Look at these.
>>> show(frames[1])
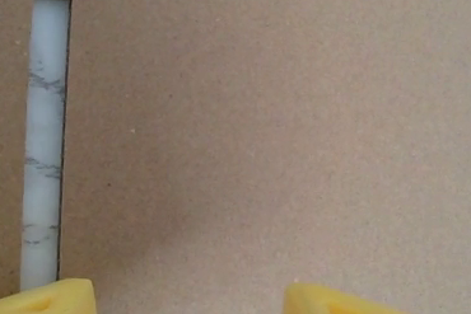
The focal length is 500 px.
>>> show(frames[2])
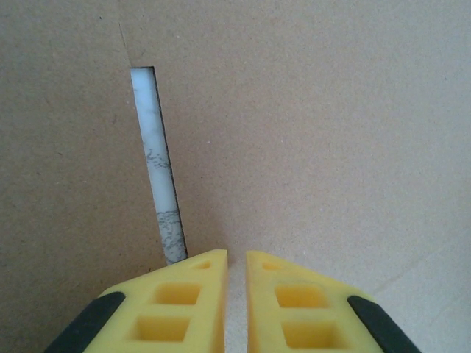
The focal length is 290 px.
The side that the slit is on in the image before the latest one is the left.
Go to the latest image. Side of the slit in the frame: left.
